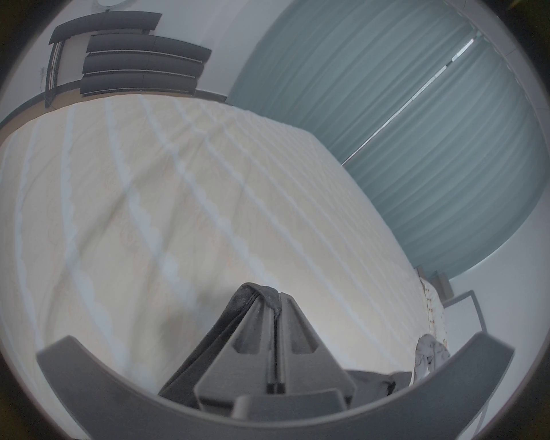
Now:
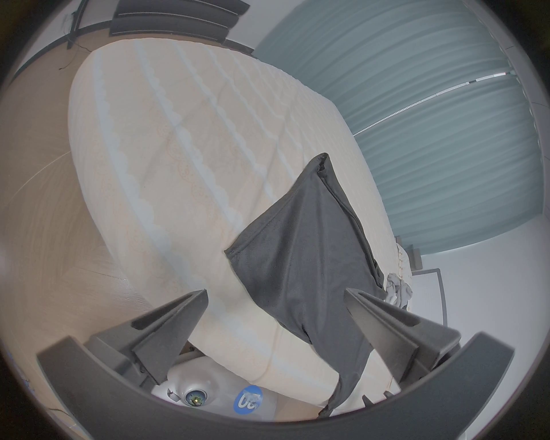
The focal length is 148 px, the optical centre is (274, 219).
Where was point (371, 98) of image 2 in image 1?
[355, 116]
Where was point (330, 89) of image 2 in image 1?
[308, 118]
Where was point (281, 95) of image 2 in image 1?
[173, 130]
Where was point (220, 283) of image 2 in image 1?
out of view
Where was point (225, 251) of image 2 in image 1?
out of view
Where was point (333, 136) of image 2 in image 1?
[303, 172]
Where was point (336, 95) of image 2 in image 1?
[316, 123]
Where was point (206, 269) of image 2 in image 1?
out of view
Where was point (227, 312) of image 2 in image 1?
out of view
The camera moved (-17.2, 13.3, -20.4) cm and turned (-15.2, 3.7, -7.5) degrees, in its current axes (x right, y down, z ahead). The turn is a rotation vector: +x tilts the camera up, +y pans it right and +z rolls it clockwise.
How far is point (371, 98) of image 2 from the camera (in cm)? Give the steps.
In image 1: (355, 116)
Lens distortion: too large to triangulate
Depth: about 98.3 cm
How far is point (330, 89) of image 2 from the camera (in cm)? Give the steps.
In image 1: (308, 118)
Lens distortion: too large to triangulate
Depth: about 113.2 cm
